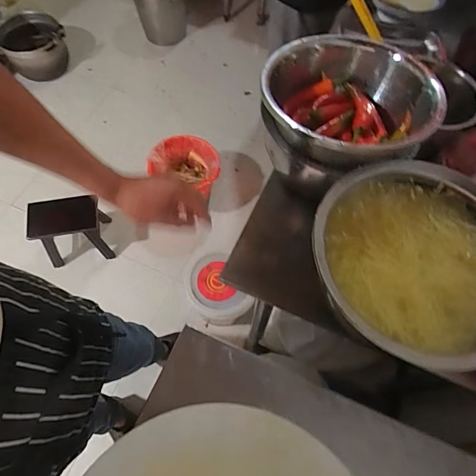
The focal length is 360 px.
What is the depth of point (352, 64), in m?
0.534
